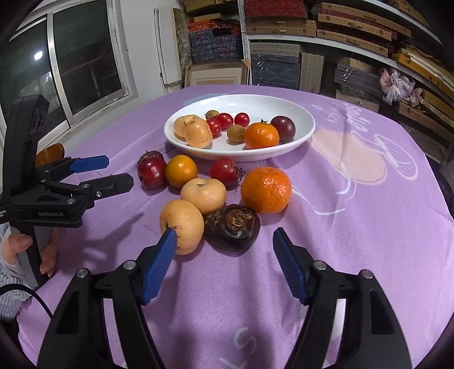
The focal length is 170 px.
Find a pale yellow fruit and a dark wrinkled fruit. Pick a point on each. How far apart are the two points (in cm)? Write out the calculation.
Pale yellow fruit: pixel (180, 215), depth ≈ 13.1 cm
Dark wrinkled fruit: pixel (232, 228), depth ≈ 13.9 cm
Gap in the image plane ≈ 4.2 cm
Depth gap = 13.9 − 13.1 = 0.8 cm
Distance = √(gap in the image plane² + depth gap²) = √(4.2² + 0.8²) = 4.3 cm
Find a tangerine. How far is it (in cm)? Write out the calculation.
Position in the image: (265, 187)
Edges: (241, 190), (291, 190)
Apparent size = 291 − 241 = 50 px
True size ≈ 4.8 cm
Depth = focal length × true size ÷ apparent size = 170 × 4.8 ÷ 50 = 16.3 cm
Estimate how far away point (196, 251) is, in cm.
14.9
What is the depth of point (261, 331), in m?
0.092
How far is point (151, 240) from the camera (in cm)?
15.9
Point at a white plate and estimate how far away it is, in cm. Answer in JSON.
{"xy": [259, 106], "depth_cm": 35.3}
